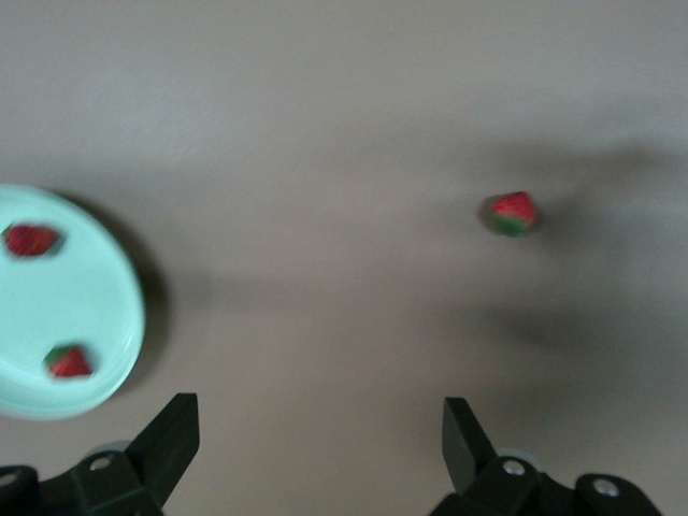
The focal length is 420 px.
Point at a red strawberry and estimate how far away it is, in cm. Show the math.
Pixel: (25, 239)
Opposite edges: (30, 225), (30, 256)
Span in pixels = 256 - 225 = 31 px
Actual span ~ 2.5 cm
Depth = focal length * actual span / span in pixels = 420 * 2.5 / 31 = 33.9 cm
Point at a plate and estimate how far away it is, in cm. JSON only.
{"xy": [77, 295], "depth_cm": 36.0}
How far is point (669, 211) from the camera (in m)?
0.336
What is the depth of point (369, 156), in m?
0.331
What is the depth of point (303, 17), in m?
0.309
